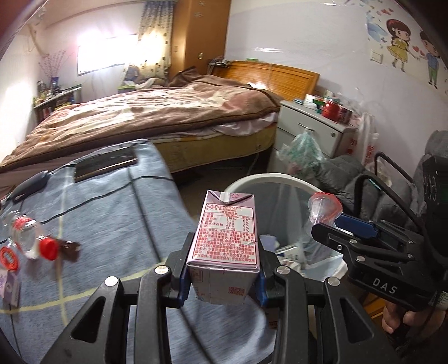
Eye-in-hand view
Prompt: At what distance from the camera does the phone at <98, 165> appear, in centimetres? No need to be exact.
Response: About 31 cm.

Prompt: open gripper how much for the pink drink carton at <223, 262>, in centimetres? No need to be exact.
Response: I'd estimate 3 cm.

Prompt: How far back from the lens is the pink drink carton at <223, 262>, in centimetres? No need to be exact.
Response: Approximately 8 cm.

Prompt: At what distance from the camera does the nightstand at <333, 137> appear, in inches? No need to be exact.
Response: I'd estimate 25 in.

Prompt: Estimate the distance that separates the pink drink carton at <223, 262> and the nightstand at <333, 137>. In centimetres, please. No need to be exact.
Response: Around 82 cm.

